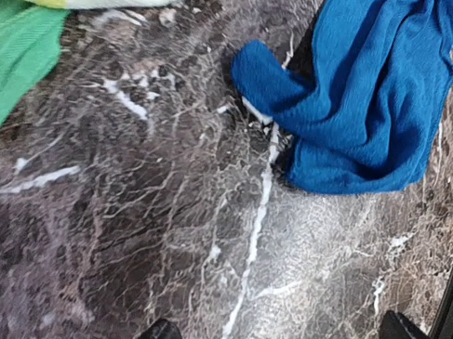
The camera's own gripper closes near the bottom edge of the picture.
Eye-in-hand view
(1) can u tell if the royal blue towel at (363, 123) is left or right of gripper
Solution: Right.
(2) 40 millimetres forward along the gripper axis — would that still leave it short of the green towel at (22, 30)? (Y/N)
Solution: Y.
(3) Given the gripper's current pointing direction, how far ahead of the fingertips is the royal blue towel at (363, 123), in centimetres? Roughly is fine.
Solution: 16 centimetres.
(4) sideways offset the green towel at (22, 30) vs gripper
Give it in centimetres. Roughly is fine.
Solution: Left: 15 centimetres.
